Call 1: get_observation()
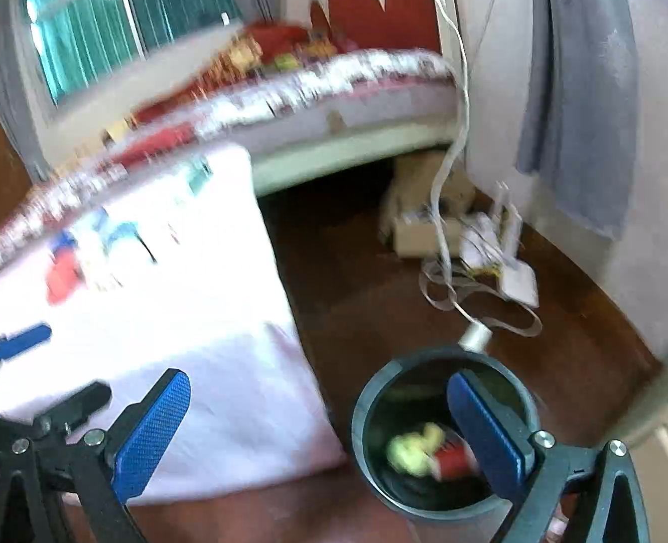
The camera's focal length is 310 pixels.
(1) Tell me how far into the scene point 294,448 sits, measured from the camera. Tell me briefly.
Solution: Estimated at 44.0 centimeters.
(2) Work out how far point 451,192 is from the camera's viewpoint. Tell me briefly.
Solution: Point 451,192 sits about 94.1 centimeters away.
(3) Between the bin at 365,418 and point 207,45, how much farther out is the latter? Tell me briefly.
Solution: Around 122.5 centimeters deeper.
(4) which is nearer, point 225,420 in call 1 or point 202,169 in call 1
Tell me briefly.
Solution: Point 225,420 in call 1 is closer to the camera.
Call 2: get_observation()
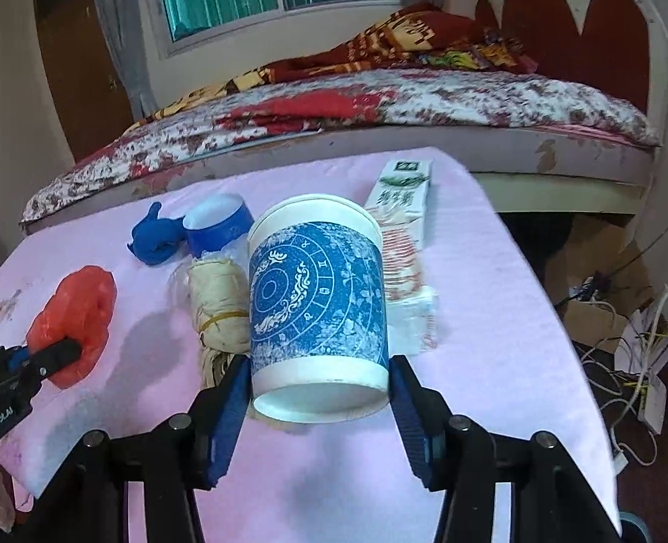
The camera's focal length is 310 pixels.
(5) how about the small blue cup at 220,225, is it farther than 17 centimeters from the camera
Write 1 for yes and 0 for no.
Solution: 1
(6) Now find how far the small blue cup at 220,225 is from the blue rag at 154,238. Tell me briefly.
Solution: ~10.1 centimeters
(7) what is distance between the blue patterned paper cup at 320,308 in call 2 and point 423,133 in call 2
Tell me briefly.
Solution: Around 50.3 centimeters.
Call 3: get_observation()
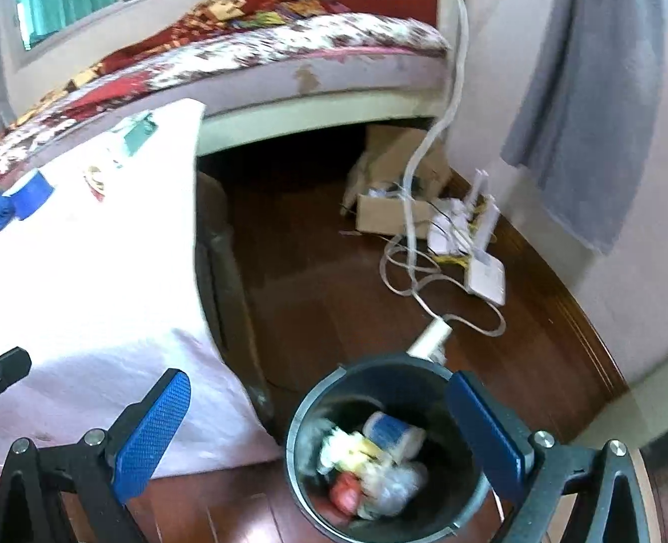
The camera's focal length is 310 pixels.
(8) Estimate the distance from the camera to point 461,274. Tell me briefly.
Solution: I'd estimate 77.0 centimeters.
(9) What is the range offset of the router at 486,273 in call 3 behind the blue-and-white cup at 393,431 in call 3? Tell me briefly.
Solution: The router at 486,273 in call 3 is farther by 28.4 centimeters.
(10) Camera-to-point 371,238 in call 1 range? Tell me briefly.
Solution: Looks like 103.0 centimeters.
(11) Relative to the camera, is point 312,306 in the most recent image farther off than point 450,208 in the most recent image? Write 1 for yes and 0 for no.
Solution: 0
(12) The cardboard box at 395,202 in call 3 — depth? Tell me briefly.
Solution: About 79.7 centimeters from the camera.
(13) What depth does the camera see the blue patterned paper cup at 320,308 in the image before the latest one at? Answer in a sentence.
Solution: The blue patterned paper cup at 320,308 in the image before the latest one sits about 10.5 centimeters away.
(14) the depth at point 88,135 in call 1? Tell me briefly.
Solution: Looks like 153.9 centimeters.
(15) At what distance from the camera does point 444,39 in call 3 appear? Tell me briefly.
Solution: Somewhere near 64.2 centimeters.
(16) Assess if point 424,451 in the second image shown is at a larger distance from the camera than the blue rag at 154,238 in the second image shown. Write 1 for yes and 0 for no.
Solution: 0
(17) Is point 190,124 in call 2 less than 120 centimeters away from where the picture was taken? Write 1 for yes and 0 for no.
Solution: 1
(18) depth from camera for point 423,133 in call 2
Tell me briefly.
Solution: Depth: 50.1 centimeters.
